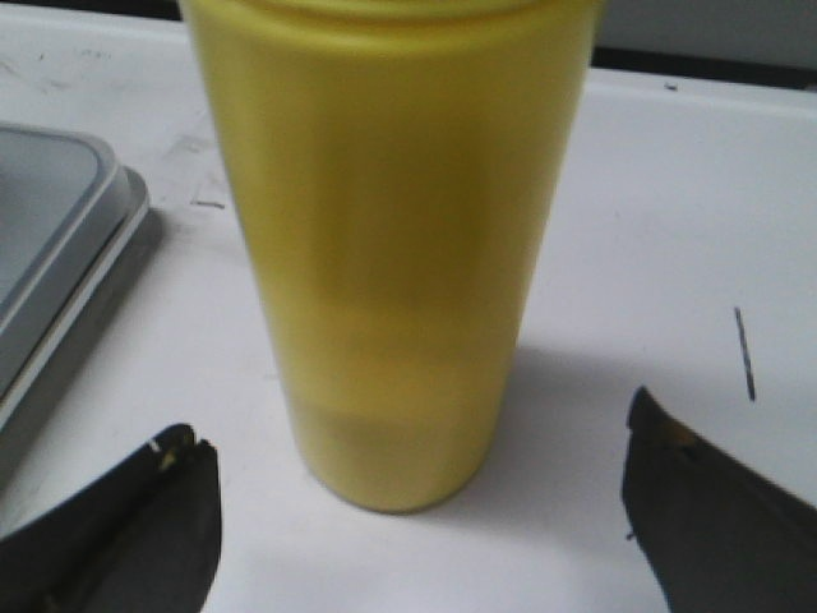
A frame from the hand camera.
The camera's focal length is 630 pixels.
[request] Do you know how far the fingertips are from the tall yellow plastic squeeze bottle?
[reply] Close to 62 millimeters.
